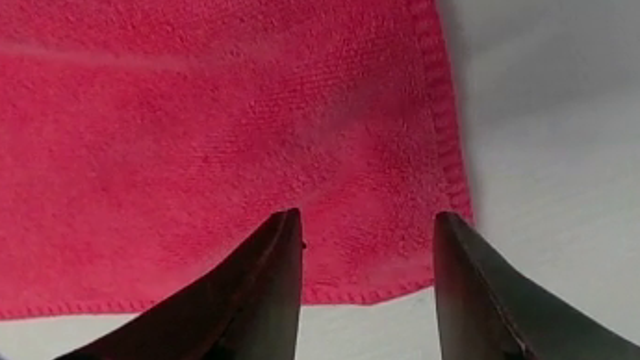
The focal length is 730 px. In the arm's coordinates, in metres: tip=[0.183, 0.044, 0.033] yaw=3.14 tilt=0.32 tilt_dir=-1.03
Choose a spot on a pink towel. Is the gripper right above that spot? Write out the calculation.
Pink towel: pixel (101, 13)
Spot straight below the gripper: (387, 151)
Error right in the image ≈ -0.063 m
Error up in the image ≈ 0.032 m
Image right, in the arm's axes = (cos(yaw), sin(yaw)) = (cos(3.14), sin(3.14)) = (-1.000, 0.002)
Image up, in the arm's axes = (-sin(yaw), cos(yaw)) = (-0.002, -1.000)
Move = error right × image right + error up × image up = -0.063 × (-1.000, 0.002) + 0.032 × (-0.002, -1.000) = (0.063, -0.032) m
Goal = tip + move = (0.183, 0.044) + (0.063, -0.032) = (0.246, 0.012) m
Length of the move = √(0.063² + (-0.032)²) = 0.071 m
Lined up (within 0.02 m)? 0.071 ≥ 0.02, so no
